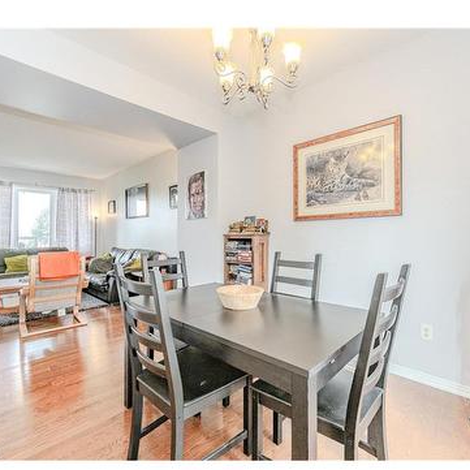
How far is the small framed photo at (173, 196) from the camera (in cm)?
466.4
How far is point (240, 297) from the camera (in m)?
1.476
